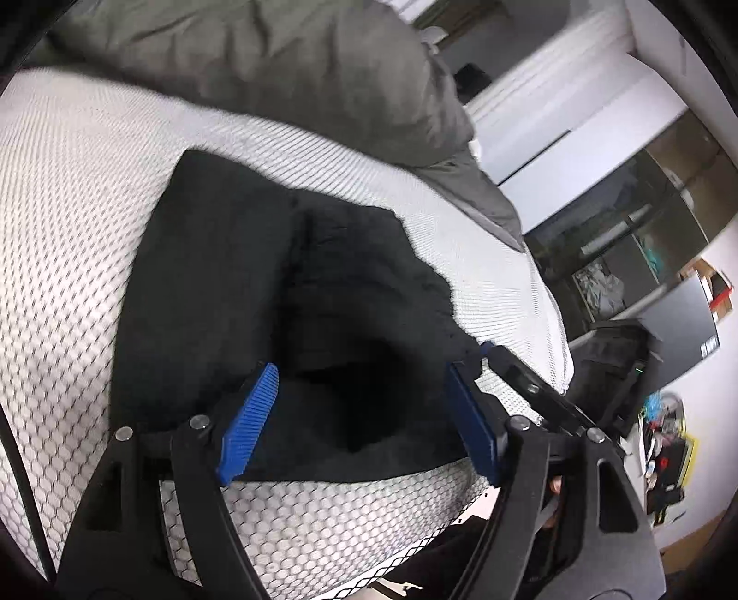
how far is it the spot at (419, 236) to the grey duvet at (286, 69) 39.0 cm
